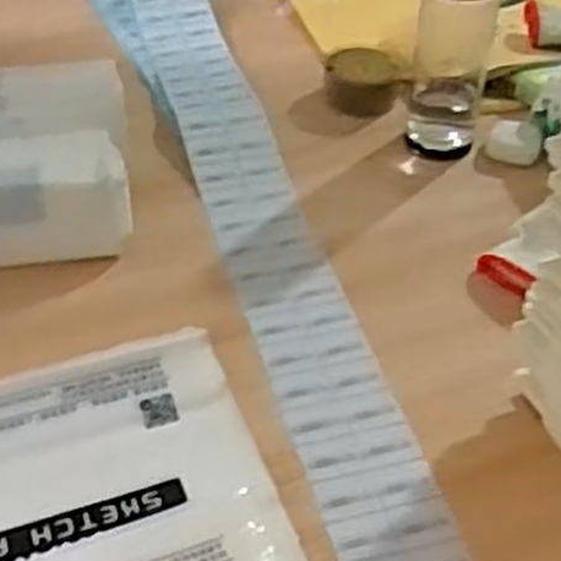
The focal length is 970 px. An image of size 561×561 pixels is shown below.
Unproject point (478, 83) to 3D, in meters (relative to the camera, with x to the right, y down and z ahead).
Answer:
(0.172, -0.170, 0.850)

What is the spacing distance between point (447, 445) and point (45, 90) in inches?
17.17

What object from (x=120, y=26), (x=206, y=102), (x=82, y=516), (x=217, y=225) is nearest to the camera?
(x=82, y=516)

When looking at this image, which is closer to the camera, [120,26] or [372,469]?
[372,469]

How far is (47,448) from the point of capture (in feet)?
2.058

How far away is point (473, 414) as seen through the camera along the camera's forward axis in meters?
0.671

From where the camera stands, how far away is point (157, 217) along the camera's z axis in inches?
32.02

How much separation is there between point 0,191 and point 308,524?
0.335 m

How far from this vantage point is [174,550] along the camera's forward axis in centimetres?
56.8

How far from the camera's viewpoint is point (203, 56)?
3.220 feet

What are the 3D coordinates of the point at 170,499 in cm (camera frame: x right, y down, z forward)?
(-6.9, 13.7, 60.4)

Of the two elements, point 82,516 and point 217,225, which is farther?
point 217,225

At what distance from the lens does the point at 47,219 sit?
729 mm

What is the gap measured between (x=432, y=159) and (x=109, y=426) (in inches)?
16.05

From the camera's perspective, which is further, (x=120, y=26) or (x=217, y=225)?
(x=120, y=26)

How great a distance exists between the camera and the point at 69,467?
61.8 centimetres

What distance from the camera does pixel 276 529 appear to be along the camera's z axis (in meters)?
0.585

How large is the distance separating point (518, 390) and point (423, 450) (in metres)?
0.085

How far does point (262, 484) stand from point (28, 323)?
244 millimetres

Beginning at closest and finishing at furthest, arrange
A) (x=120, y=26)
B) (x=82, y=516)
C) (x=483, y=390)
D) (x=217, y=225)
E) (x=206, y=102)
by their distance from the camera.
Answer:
(x=82, y=516), (x=483, y=390), (x=217, y=225), (x=206, y=102), (x=120, y=26)

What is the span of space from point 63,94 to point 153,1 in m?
0.275

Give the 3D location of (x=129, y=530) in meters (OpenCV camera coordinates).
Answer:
(-0.092, 0.152, 0.582)

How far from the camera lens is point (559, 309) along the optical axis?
1.965 feet
